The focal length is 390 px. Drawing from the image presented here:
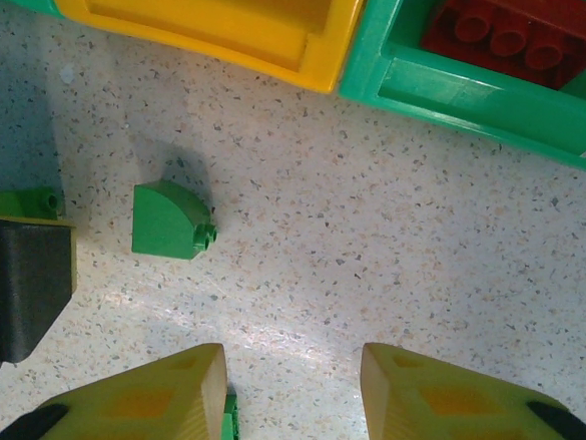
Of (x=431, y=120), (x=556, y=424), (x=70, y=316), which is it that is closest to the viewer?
(x=556, y=424)

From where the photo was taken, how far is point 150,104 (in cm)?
19.7

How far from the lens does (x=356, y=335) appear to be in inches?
8.42

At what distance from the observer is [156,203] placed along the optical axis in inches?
6.85

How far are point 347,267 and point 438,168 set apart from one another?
0.222 ft

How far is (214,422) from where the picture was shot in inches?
3.24

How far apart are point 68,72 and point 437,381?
216 mm

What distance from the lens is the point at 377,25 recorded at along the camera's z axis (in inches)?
5.23

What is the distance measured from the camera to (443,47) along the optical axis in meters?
0.167

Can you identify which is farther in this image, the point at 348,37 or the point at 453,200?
the point at 453,200

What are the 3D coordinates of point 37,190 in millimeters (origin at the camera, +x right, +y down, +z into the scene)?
(-131, -15, 197)

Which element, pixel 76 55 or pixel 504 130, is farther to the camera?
pixel 76 55

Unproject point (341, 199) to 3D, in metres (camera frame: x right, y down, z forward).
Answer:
(0.024, -0.010, 0.201)

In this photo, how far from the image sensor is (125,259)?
8.38 inches

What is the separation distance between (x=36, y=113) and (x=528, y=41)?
234 millimetres

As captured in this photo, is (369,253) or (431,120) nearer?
(431,120)

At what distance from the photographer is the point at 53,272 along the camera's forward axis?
16.4 cm

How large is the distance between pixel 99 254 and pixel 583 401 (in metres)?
0.276

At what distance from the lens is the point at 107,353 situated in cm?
22.4

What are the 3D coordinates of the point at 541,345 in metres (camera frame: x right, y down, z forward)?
(0.132, 0.067, 0.209)

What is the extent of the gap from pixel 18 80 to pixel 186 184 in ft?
0.336

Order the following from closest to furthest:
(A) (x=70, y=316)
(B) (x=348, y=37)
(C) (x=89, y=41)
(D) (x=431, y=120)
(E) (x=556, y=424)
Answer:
1. (E) (x=556, y=424)
2. (B) (x=348, y=37)
3. (D) (x=431, y=120)
4. (C) (x=89, y=41)
5. (A) (x=70, y=316)

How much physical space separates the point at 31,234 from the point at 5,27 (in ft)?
0.401
